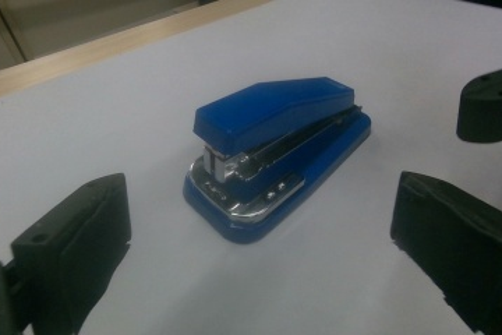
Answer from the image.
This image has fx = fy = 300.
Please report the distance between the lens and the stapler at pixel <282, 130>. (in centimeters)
14.9cm.
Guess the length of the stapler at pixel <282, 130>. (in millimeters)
112mm.
